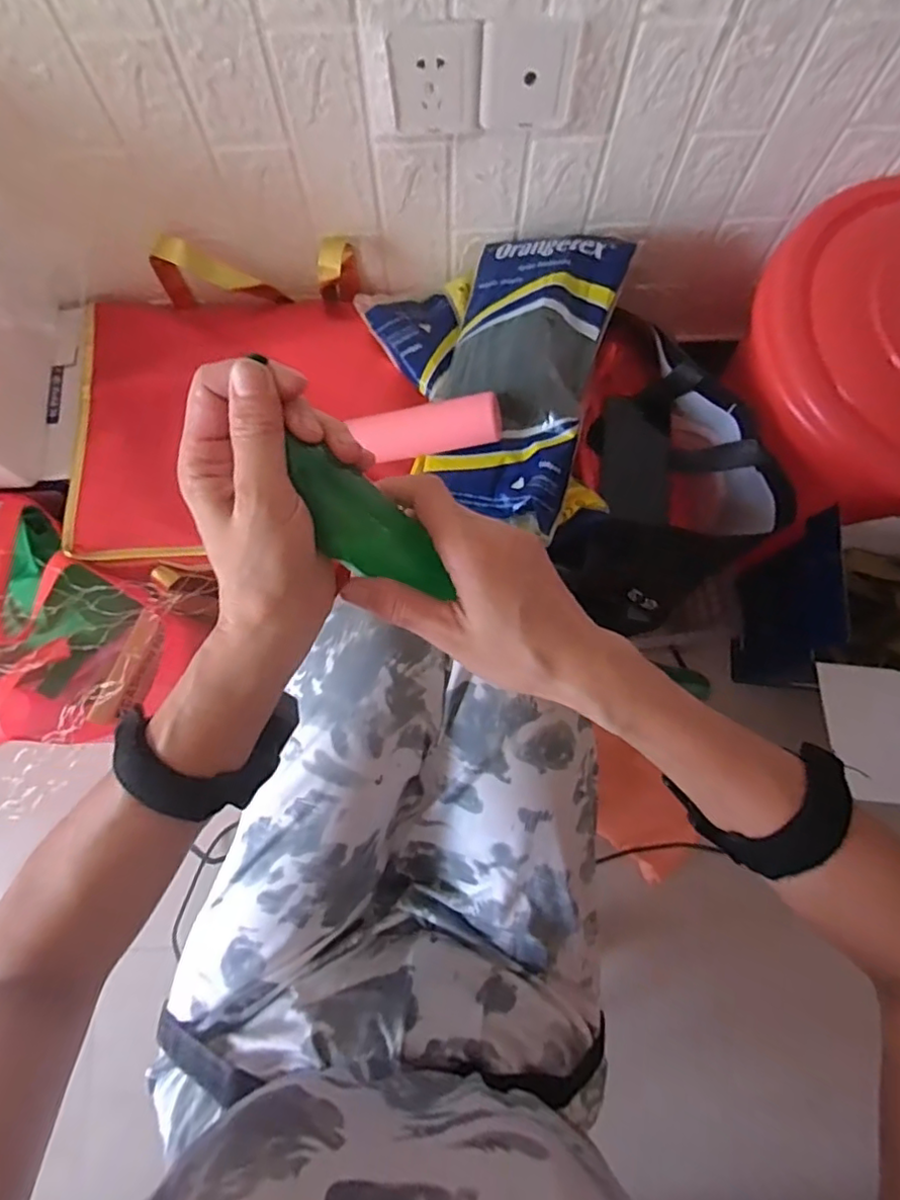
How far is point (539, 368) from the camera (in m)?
0.596
